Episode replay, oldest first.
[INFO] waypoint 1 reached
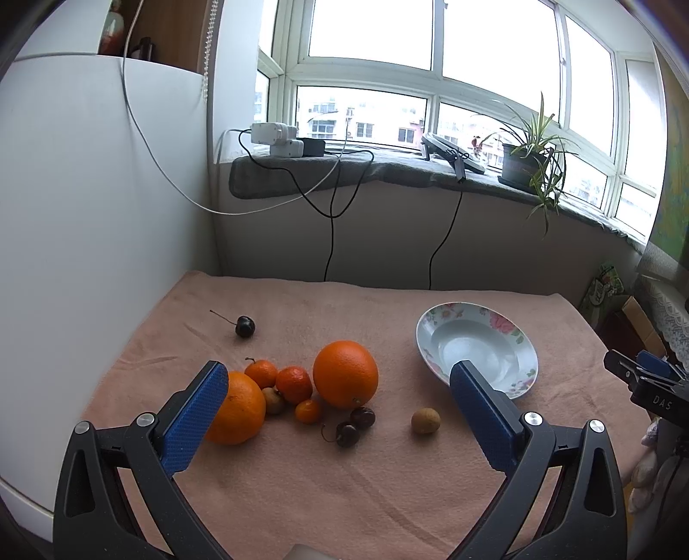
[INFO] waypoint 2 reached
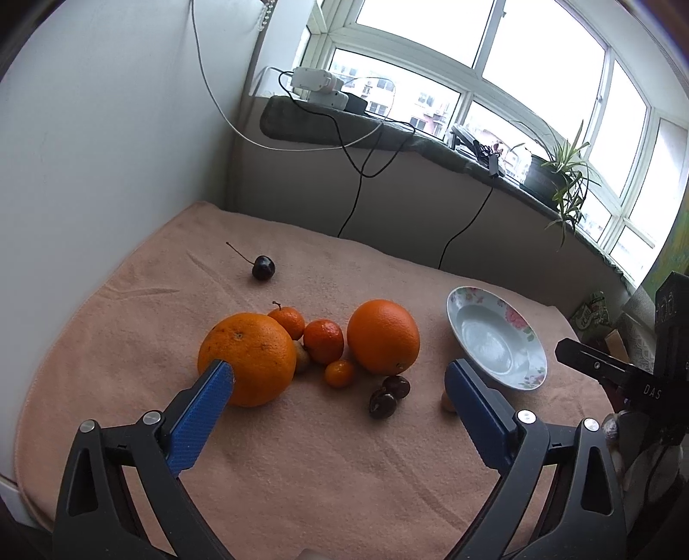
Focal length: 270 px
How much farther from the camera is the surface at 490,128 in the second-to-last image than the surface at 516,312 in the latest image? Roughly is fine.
70 cm
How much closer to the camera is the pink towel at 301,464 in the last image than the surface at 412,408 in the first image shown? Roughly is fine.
10 cm
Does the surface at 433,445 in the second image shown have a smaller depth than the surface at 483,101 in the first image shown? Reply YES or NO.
YES
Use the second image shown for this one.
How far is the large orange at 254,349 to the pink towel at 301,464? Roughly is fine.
About 9 cm
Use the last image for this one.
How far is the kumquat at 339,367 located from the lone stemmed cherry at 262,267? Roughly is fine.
About 14 cm
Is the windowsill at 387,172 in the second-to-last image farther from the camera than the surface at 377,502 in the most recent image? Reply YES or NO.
YES
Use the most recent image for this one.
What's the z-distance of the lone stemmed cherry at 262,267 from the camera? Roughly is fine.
About 29 cm
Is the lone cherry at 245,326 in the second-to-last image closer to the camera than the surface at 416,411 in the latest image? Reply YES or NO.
NO
